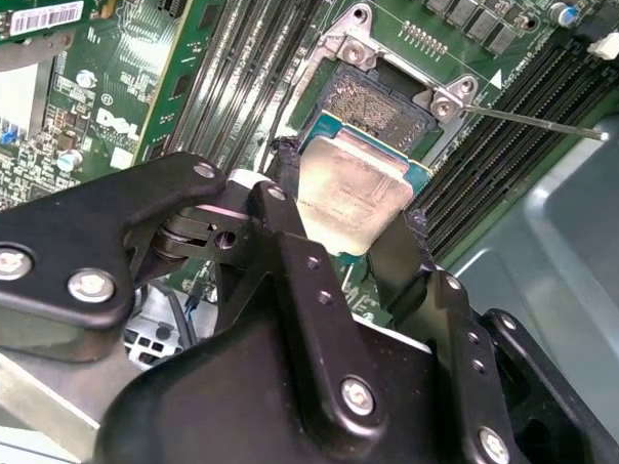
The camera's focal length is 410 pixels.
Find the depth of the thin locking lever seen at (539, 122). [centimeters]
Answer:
~13.5 centimetres
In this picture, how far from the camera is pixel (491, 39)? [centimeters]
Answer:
~16.0 centimetres
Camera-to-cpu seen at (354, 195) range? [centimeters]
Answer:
~14.6 centimetres
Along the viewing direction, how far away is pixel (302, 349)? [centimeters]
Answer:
~6.7 centimetres
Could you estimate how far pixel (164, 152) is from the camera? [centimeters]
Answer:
~19.4 centimetres
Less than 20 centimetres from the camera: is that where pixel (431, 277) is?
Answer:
yes
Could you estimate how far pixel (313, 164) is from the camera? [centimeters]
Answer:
~14.0 centimetres
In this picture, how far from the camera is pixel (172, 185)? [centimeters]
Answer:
~9.3 centimetres
